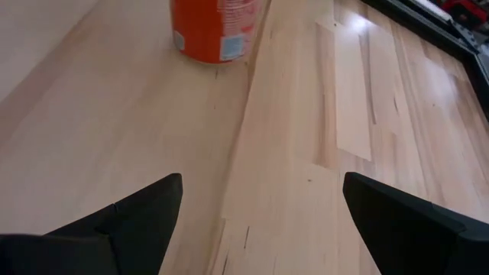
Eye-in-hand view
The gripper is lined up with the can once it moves 0.031 m left and 0.071 m up.
